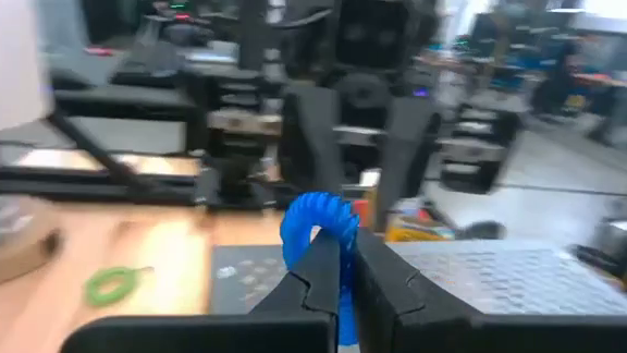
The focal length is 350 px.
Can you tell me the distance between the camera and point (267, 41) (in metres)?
0.487

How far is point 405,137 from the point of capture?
0.179m

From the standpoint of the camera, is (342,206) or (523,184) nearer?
(342,206)

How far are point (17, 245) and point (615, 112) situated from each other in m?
5.701

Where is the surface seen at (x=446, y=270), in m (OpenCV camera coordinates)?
(0.103, 0.072, 0.270)

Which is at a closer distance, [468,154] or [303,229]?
[303,229]

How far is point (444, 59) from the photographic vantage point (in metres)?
4.375

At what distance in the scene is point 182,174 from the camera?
61.9 cm

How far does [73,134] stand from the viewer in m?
0.476

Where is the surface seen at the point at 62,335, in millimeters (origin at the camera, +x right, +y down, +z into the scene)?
(-239, 151, 331)

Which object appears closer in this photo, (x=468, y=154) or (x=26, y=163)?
(x=468, y=154)

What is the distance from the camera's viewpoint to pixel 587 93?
4560 millimetres

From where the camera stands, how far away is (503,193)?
3.077 metres

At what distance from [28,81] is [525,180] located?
3905 mm

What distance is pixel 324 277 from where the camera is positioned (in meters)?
0.073

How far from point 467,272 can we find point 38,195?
569 mm

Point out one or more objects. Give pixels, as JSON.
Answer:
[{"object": "blue band", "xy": [320, 209]}]

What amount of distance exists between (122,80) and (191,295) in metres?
0.719
